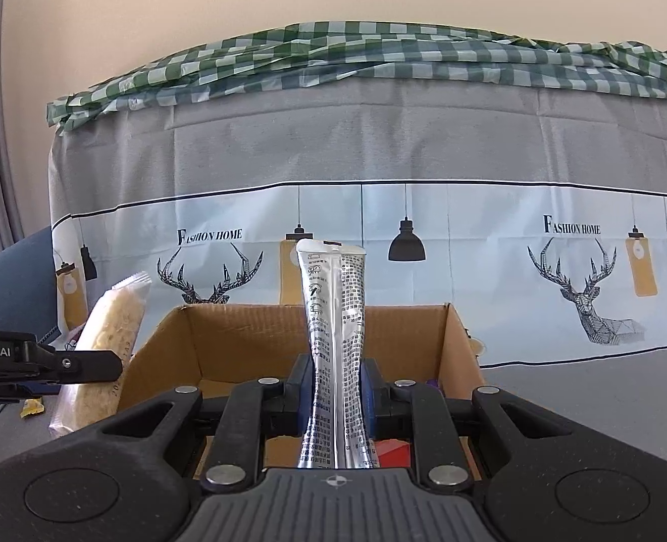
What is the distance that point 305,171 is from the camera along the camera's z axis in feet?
1.896

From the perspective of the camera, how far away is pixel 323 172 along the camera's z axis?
57.6 cm

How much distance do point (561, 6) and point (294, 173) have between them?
724mm

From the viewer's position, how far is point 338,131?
565 millimetres

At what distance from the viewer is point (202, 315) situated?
37.1 centimetres

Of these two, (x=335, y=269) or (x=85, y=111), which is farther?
(x=85, y=111)

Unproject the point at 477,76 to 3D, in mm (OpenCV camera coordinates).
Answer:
(235, -321, 530)

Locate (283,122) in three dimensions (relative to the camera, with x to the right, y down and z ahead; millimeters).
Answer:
(-80, -236, 568)

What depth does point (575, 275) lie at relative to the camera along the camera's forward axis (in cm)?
53.1

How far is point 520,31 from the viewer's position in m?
0.615

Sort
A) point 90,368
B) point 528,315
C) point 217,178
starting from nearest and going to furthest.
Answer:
point 90,368 → point 528,315 → point 217,178

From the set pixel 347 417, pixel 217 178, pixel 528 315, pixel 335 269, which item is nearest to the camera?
pixel 347 417

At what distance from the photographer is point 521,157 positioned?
1.802ft

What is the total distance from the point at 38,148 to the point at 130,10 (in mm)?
448

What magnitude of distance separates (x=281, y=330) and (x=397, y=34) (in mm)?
534

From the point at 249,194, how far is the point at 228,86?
0.187 metres

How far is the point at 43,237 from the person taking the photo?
553 mm

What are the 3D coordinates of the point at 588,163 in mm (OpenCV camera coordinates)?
(449, -191, 537)

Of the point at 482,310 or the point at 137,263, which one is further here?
the point at 137,263

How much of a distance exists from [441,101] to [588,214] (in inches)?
12.54

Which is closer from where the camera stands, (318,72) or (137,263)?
(318,72)

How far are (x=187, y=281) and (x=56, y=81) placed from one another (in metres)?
0.717

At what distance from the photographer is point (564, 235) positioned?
0.541m
